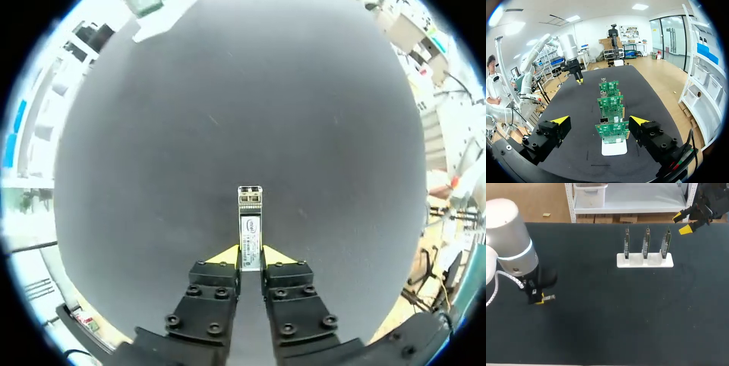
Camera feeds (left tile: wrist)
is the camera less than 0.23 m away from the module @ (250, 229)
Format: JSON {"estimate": true}
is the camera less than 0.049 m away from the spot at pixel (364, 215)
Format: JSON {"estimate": false}
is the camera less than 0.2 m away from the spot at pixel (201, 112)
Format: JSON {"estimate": true}
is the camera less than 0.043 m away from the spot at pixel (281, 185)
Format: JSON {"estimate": false}
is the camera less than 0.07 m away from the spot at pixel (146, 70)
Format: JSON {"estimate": false}
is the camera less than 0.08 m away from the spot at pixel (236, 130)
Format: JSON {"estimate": false}
